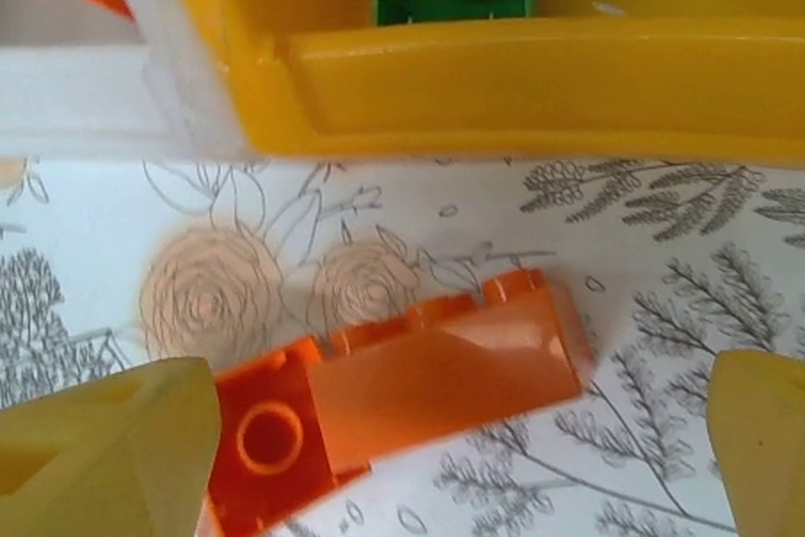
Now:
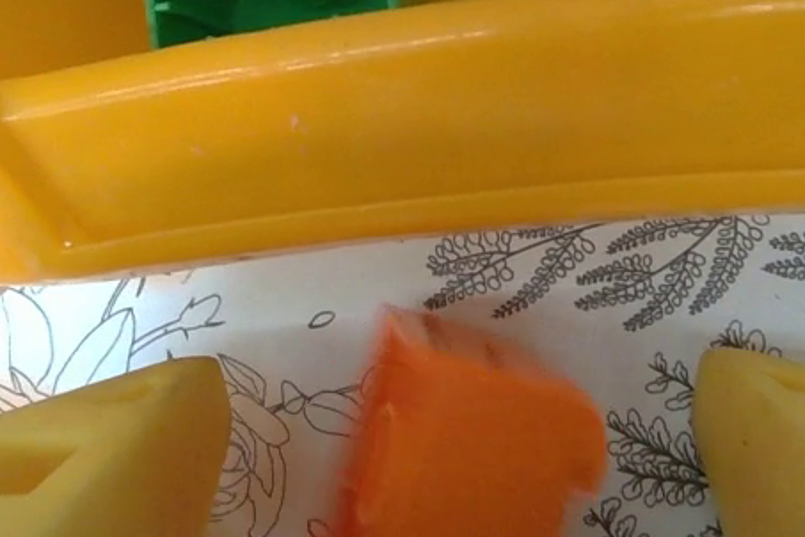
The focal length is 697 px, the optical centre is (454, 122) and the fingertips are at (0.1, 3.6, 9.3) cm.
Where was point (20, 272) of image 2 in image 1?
[284, 150]
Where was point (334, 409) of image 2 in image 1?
[453, 271]
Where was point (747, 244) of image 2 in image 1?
[746, 193]
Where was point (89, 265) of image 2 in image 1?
[327, 150]
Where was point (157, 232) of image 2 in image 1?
[372, 133]
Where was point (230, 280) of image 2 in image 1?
[388, 176]
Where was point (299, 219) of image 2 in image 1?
[460, 135]
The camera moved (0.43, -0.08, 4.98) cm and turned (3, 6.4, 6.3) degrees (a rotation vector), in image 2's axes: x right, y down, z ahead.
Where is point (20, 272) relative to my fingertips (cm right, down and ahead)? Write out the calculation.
Match in image 1: (284, 150)
Lens distortion: small
Without the rotation = (284, 150) rotated by (-3, -6.4, -6.3) degrees = (204, 212)
Disparity in x = 204 - 20 = 184 px
Pixels from centre = 204 - 454 = -250 px
Depth = (focal length × move right - pixels from centre × move ahead) / disparity = (697 × 0.43 - (-250) × 4.98) / 184 = (299.71 - (-1245)) / 184 = 1544.71 / 184 = 8.4 cm
Right of the camera = (x - centre x) × depth / focal length = (20 - 454) × 8.4 / 697 = -5.2 cm
Down from the camera = (y - centre y) × depth / focal length = (272 - 122) × 8.4 / 697 = 1.8 cm
From the fingertips = (right, down, depth) - fingertips = (-5.2, 1.8, 8.4) - (0.1, 3.6, 9.3) = (-5.3, -1.8, -0.9) cm
Is that point where the fingertips would close? no
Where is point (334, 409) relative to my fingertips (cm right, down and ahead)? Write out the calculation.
Match in image 1: (453, 271)
Lens distortion: small
Without the rotation = (453, 271) rotated by (-3, -6.4, -6.3) degrees = (393, 314)
Disparity in y = 314 - 409 = -95 px
Pixels from centre = 314 - 122 = 192 px
Depth = (focal length × move down - pixels from centre × move ahead) / disparity = (697 × (-0.08) - 192 × 4.98) / (-95) = (-55.76 - 956.16) / (-95) = -1011.92 / (-95) = 10.7 cm
Right of the camera = (x - centre x) × depth / focal length = (334 - 454) × 10.7 / 697 = -1.8 cm
Down from the camera = (y - centre y) × depth / focal length = (409 - 122) × 10.7 / 697 = 4.4 cm
From the fingertips = (right, down, depth) - fingertips = (-1.8, 4.4, 10.7) - (0.1, 3.6, 9.3) = (-1.9, 0.8, 1.4) cm
Is that point where the fingertips would close? maybe
